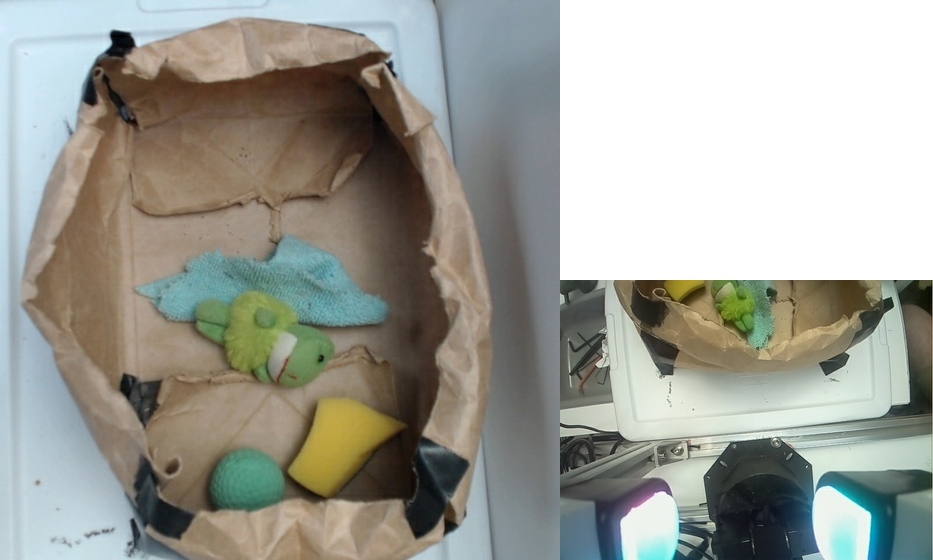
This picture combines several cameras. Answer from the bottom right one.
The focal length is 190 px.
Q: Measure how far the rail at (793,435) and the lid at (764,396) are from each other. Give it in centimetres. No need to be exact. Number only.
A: 7
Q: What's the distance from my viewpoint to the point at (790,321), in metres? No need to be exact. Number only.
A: 0.27
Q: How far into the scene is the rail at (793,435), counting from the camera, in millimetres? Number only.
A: 275
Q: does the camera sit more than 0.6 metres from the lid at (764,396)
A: no
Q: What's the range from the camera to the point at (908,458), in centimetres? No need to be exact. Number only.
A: 28
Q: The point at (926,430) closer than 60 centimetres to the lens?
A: yes
